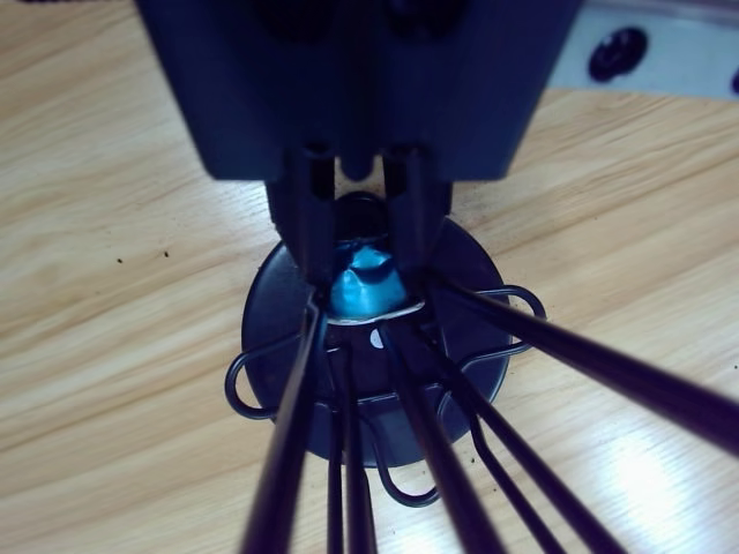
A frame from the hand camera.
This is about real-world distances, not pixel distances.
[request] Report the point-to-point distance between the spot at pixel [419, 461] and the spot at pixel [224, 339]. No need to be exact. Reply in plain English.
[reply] roughly 4 inches
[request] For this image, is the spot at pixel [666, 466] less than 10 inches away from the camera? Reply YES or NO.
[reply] YES
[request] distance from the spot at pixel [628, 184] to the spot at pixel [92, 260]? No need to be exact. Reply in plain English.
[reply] That's roughly 9 inches.
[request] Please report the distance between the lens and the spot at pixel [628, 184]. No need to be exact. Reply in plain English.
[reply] It's about 6 inches away.
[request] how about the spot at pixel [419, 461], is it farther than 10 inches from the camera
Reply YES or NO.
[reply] NO
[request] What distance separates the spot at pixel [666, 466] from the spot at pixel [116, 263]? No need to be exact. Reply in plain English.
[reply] Somewhere around 11 inches.
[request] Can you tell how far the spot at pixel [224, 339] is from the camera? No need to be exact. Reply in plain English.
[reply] 6 inches from the camera.
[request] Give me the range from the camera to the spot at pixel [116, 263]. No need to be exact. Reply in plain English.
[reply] About 6 inches.
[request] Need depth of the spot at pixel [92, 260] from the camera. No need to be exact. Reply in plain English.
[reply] Roughly 6 inches from the viewpoint.
